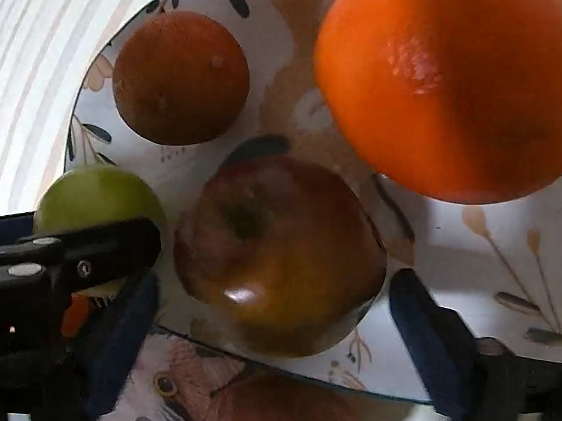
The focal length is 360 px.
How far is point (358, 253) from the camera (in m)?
0.095
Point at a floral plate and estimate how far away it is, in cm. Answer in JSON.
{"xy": [548, 272], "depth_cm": 10.8}
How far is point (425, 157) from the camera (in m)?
0.078
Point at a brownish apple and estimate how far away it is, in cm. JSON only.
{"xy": [276, 245], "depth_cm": 9.1}
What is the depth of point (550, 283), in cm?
10.6
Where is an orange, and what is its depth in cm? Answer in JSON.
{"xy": [461, 74], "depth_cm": 6.4}
